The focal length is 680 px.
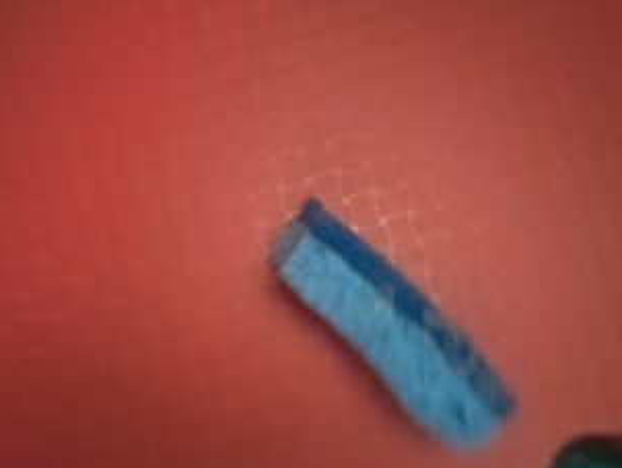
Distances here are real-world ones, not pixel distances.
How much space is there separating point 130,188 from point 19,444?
76 millimetres

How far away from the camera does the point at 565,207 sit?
192 mm

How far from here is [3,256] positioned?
18.4cm

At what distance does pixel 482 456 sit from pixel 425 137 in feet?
0.29

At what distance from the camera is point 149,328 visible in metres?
0.18

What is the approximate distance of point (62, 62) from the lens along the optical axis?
192 millimetres

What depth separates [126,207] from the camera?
0.614 ft

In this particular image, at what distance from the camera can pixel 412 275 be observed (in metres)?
0.19

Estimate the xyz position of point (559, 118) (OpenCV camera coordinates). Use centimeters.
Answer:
(7.0, -3.3, 19.6)

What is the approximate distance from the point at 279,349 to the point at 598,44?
12.6cm

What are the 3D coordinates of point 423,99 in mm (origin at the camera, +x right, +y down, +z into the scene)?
(31, -38, 195)

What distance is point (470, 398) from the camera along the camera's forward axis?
0.522ft

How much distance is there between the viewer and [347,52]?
0.643 feet

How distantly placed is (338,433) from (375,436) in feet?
0.03

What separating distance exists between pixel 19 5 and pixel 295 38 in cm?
7.9

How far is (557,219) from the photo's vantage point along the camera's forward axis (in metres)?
0.19

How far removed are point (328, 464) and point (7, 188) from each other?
0.383ft

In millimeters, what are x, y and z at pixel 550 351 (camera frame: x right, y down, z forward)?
(66, 32, 187)
